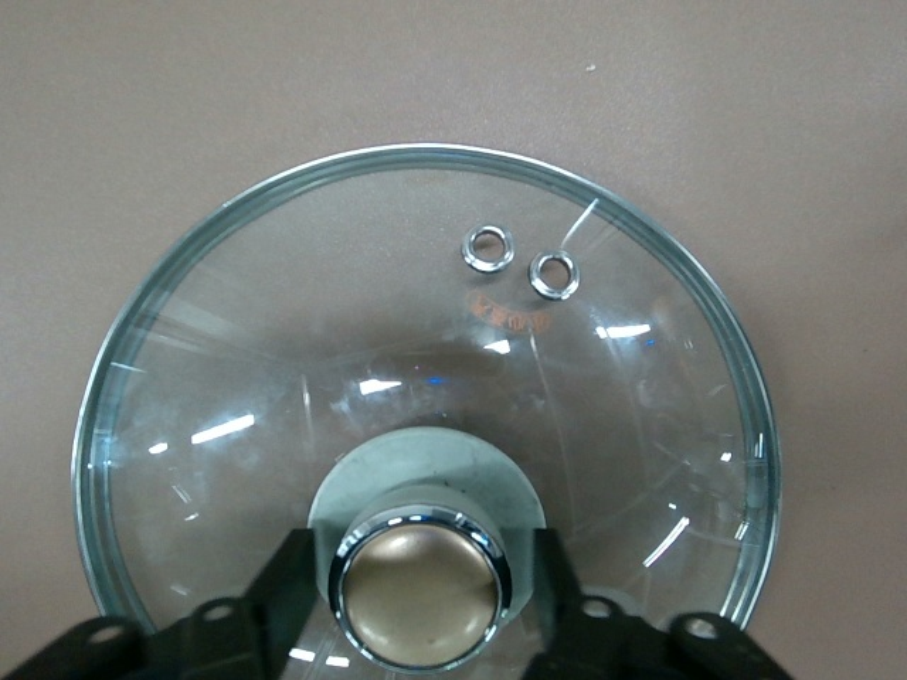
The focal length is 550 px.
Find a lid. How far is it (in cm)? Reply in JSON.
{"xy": [476, 293], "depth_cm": 18.4}
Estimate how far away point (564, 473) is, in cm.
19.5
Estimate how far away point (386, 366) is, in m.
0.188
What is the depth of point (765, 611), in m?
0.204
